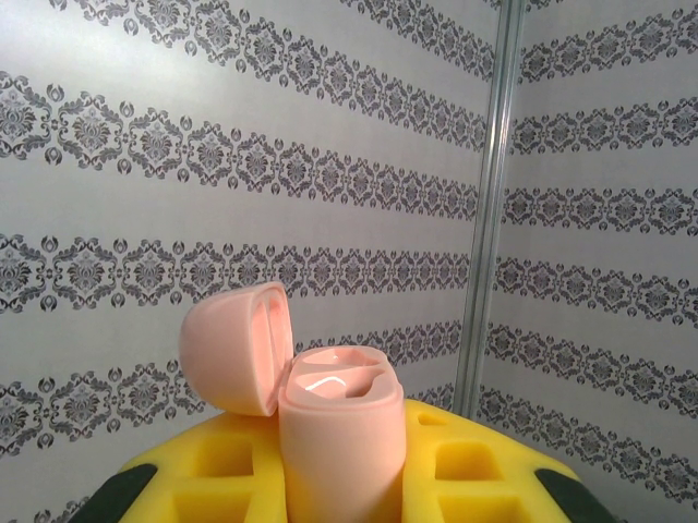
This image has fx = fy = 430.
Q: Which is at a greater distance from the camera, the open pink case seen at (x=341, y=437) or point (x=84, y=476)?
Options: point (x=84, y=476) | the open pink case seen at (x=341, y=437)
A: point (x=84, y=476)
Q: Less than 30 centimeters between the lens and point (x=432, y=304)?
Options: No | Yes
A: No
Q: Distance of point (x=92, y=252) from the lens?
Options: 41.5 centimeters | 90.1 centimeters
A: 41.5 centimeters
Q: How much extra distance from the camera does point (x=457, y=366) have compared with point (x=304, y=239)?
Options: 51.0 centimeters | 30.3 centimeters
A: 30.3 centimeters
